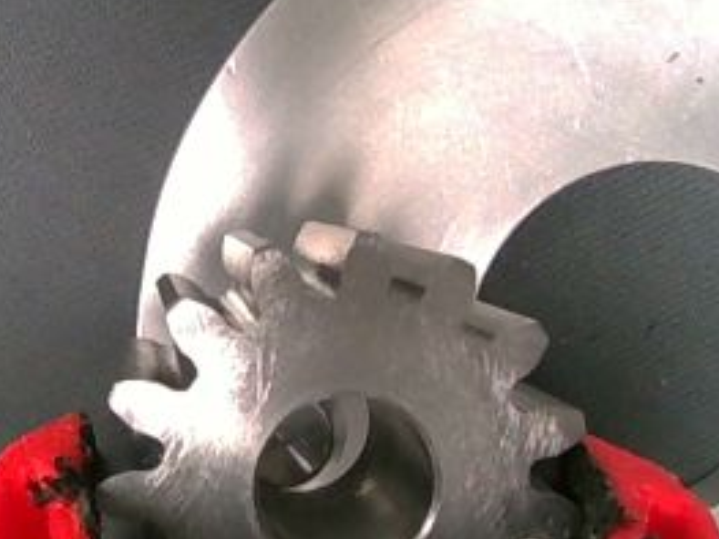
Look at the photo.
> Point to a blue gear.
Not found
